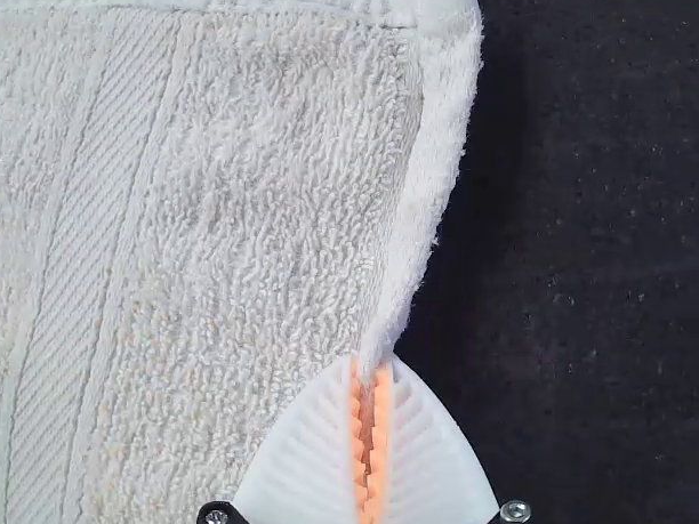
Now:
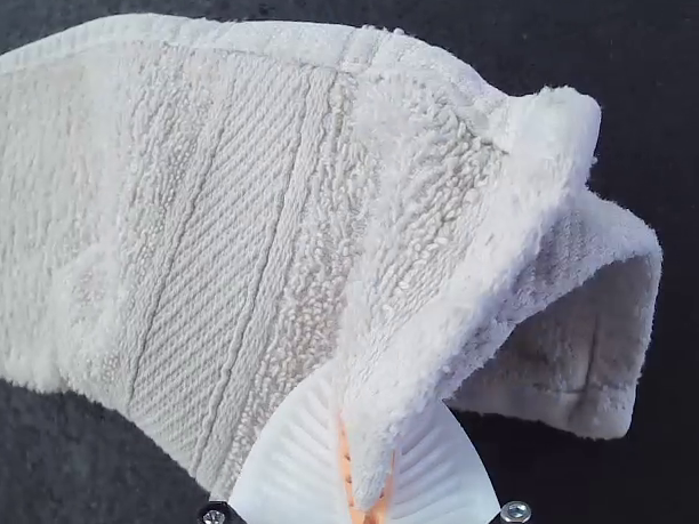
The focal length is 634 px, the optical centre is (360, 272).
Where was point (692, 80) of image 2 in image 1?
out of view
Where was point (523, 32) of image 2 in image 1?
out of view
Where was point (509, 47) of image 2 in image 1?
out of view
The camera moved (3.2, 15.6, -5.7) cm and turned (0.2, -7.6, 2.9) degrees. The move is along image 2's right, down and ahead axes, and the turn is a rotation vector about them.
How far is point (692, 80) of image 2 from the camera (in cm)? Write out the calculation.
Same point in image 1: out of view, so can't triangulate
Estimated depth ≈ 13.2 cm
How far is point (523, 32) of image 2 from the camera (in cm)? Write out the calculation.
Same point in image 1: out of view, so can't triangulate
Estimated depth ≈ 14.5 cm
